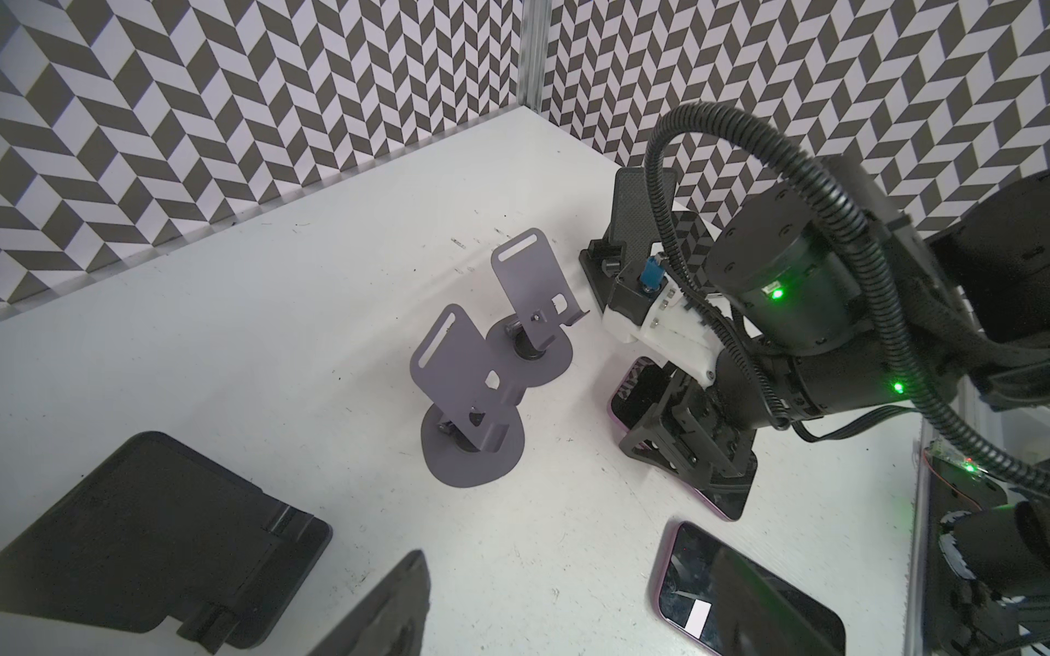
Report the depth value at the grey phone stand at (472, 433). 24.6 centimeters
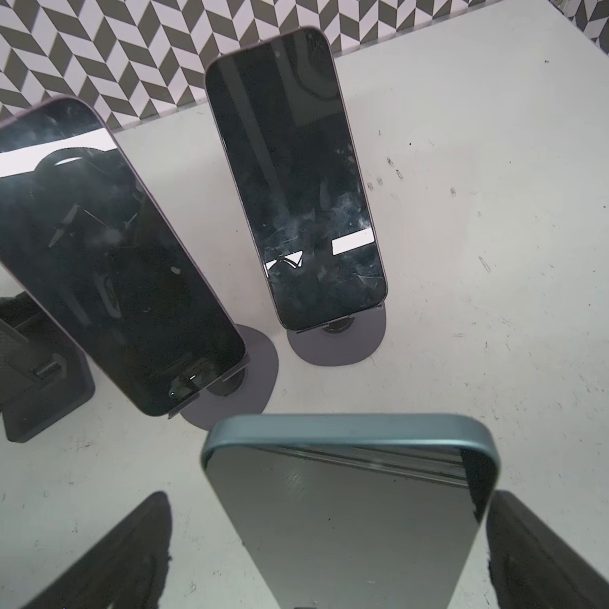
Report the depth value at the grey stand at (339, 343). 26.8 centimeters
